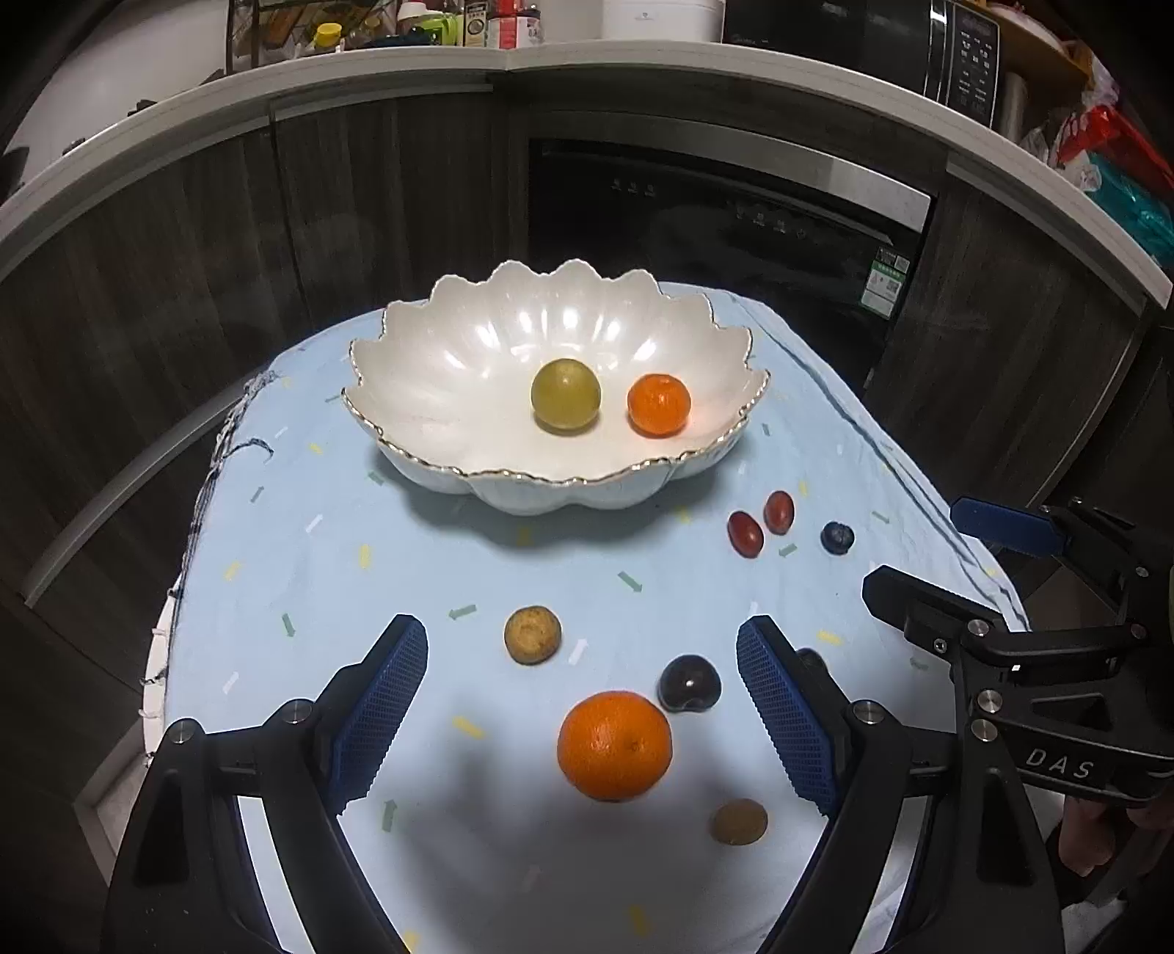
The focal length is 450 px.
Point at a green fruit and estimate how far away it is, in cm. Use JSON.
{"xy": [564, 392], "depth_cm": 28.7}
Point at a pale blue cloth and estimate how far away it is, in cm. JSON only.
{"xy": [495, 856], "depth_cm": 14.5}
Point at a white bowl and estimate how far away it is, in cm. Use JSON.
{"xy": [442, 392], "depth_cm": 33.1}
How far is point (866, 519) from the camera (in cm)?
27.3
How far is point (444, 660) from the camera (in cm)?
20.6
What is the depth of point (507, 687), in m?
0.20
